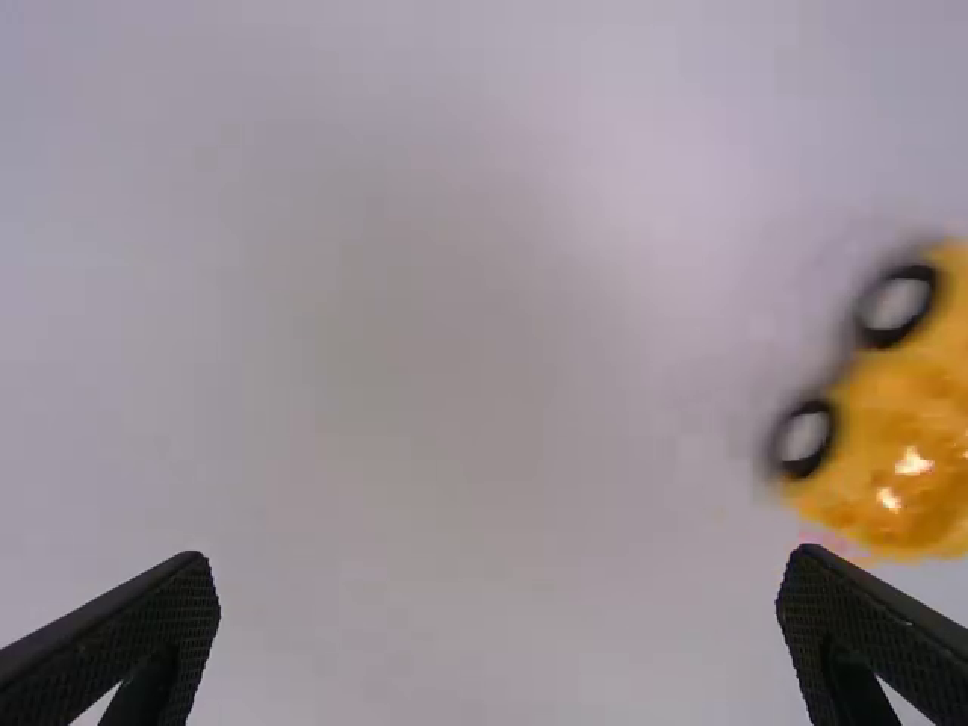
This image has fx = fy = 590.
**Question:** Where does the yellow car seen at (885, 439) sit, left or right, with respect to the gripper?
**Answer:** right

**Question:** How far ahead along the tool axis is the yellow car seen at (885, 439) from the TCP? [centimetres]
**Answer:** 8.1

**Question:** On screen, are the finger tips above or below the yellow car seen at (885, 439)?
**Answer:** below

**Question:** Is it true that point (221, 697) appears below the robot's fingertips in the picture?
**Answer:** yes

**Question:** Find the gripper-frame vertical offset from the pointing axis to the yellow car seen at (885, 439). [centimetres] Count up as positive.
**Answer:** -2.6

